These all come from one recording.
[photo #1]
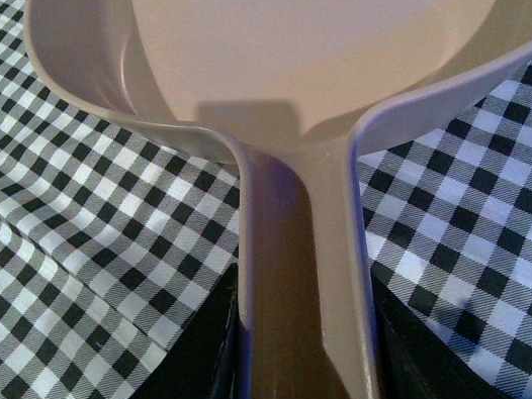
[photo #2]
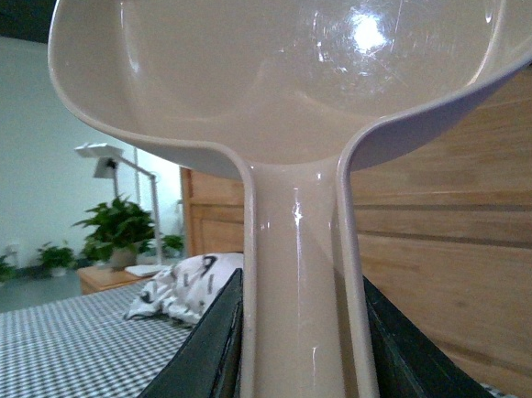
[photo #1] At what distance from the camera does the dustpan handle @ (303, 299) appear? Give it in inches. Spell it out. four inches
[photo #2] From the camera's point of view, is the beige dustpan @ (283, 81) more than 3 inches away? yes
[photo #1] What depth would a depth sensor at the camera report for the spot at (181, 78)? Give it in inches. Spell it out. seven inches
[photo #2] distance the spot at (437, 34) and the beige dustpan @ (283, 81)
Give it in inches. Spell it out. three inches
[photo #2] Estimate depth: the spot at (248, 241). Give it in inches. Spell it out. four inches
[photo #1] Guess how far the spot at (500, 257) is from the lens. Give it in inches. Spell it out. seven inches
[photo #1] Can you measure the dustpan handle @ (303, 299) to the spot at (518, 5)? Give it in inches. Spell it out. six inches
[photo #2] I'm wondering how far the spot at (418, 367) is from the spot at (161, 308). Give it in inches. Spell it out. forty-three inches
